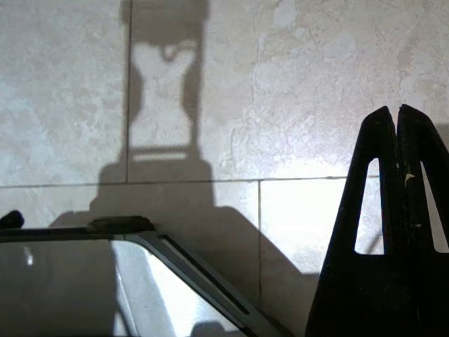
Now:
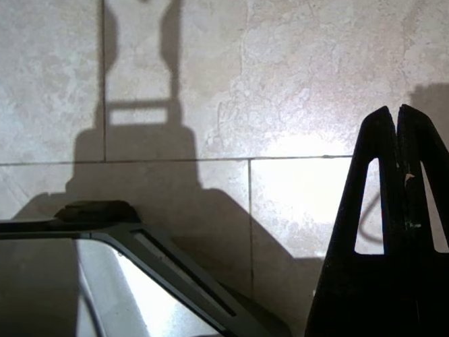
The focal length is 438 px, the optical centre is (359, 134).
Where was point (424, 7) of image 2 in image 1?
[417, 42]
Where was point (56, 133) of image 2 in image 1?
[83, 157]
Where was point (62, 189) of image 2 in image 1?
[86, 207]
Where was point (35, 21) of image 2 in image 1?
[69, 56]
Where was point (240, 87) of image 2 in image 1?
[251, 115]
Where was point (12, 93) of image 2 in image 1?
[45, 121]
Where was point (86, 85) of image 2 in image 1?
[112, 114]
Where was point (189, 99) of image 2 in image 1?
[205, 126]
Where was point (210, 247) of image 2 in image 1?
[221, 262]
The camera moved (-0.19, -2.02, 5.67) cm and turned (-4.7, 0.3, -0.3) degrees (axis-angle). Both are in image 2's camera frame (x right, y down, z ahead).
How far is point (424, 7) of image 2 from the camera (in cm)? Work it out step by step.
Match in image 1: (417, 42)
Lens distortion: small
Corrected for the turn = (417, 42) rotated by (4.7, -0.3, 0.3) degrees = (416, 4)
Disparity in x = 416 - 424 = -8 px, too small to triangulate
Estimated depth ≈ 60.6 cm
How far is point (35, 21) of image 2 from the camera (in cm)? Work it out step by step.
Match in image 1: (69, 56)
Lens distortion: too large to triangulate
Estimated depth ≈ 60.5 cm
